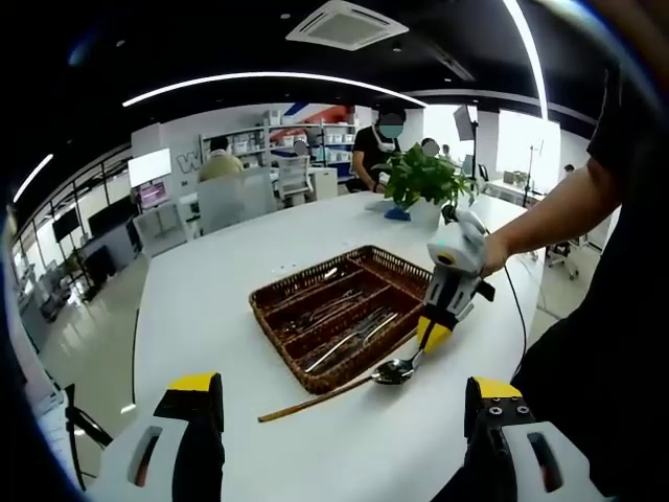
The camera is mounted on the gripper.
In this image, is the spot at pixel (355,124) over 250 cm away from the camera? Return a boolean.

True

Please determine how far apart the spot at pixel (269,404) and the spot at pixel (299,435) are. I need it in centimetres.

About 6.8 cm.

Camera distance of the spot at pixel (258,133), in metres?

About 3.823 m.

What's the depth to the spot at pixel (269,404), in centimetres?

About 27.3 cm.

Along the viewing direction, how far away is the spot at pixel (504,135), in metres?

About 3.105 m.

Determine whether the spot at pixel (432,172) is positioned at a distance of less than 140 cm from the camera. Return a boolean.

True

